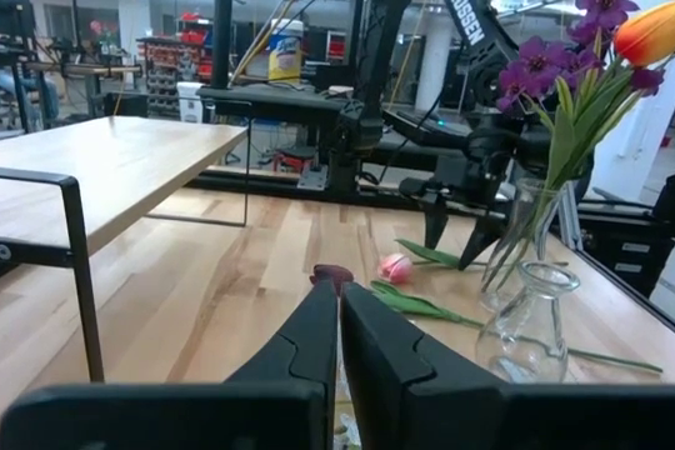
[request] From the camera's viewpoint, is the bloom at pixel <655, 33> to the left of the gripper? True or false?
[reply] false
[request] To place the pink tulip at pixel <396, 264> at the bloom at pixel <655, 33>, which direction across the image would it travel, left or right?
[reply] right
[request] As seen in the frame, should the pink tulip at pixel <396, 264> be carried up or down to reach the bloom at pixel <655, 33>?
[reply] up
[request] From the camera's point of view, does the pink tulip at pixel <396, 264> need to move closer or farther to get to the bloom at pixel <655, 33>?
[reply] closer
